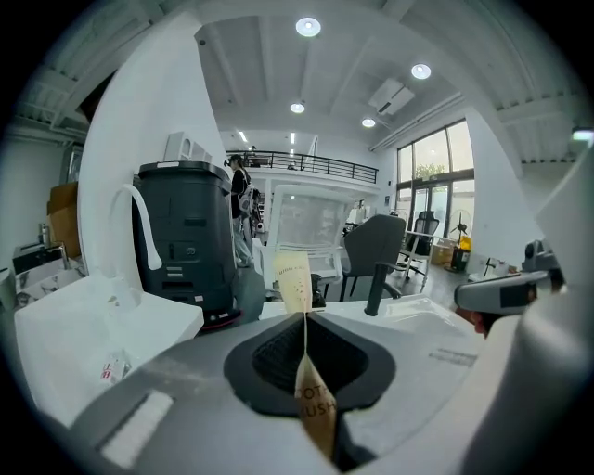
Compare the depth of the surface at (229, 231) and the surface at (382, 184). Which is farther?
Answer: The surface at (382, 184) sits farther back.
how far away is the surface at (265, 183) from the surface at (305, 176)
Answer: Straight line: 1.45 metres.
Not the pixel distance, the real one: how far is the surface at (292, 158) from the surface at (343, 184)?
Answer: They're about 2.18 metres apart.
